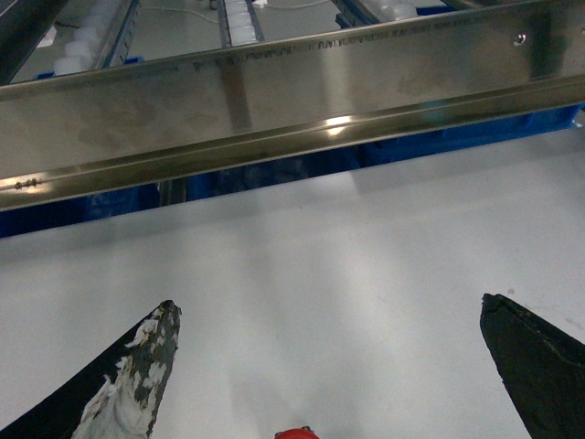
Q: Say the depth of the surface at [303, 293]. A rough figure will do.
A: 33 cm
Q: For this image, determine the depth of the surface at [208, 422]. A rough figure will do.
A: 28 cm
Q: How far does the camera sit from the surface at [338, 181]? A rough figure will do.
A: 40 cm
Q: What's the 3D distance the surface at [101, 189] to the surface at [338, 181]? A rough figure will do.
A: 23 cm
